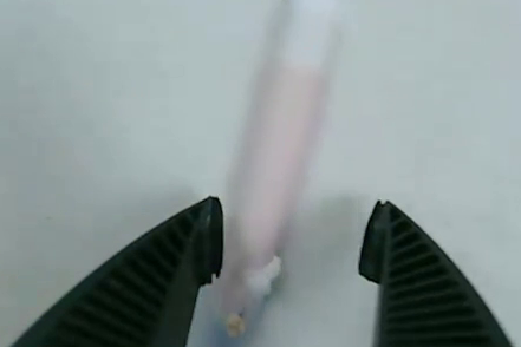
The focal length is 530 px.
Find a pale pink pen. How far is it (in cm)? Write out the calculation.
Position in the image: (287, 111)
Edge pixels: (242, 152), (306, 170)
Size in pixels = sqrt((306 - 242)^2 + (170 - 152)^2) = 66 px
Physical size ≈ 1.8 cm
Distance from the camera = focal length * physical size / size in pixels = 530 * 1.8 / 66 = 14.5 cm
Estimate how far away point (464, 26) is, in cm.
13.4
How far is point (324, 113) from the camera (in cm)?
14.2
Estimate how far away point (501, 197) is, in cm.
14.0
